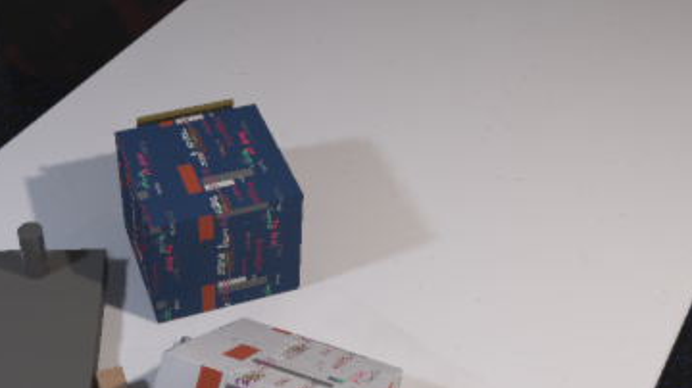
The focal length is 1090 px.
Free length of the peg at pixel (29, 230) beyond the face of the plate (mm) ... 41 millimeters
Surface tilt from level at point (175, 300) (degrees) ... 90°
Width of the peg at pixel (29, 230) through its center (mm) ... 18 millimeters
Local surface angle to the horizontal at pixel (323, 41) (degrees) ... 0°
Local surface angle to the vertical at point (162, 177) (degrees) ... 90°
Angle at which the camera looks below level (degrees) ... 43°
